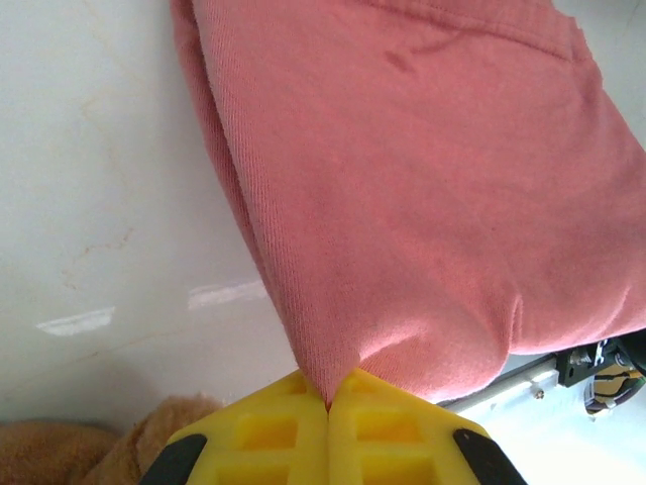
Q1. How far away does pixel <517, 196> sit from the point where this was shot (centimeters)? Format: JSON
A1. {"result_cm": 26.0}

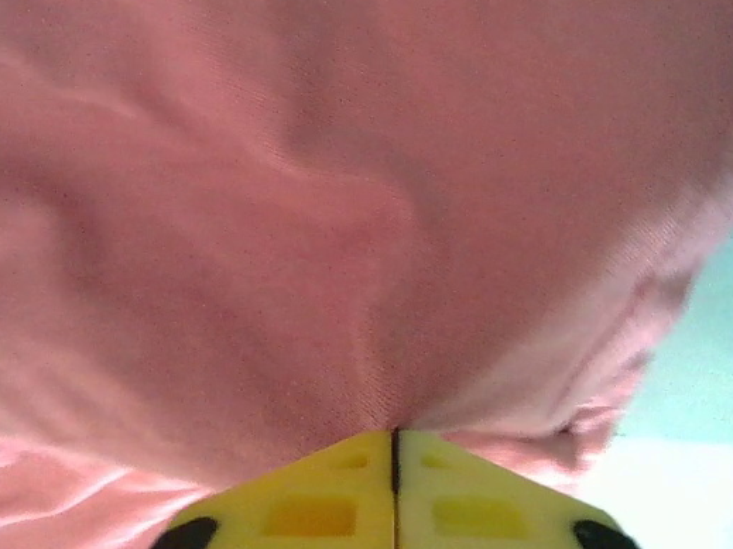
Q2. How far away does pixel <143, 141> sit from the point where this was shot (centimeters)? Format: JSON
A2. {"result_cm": 13.5}

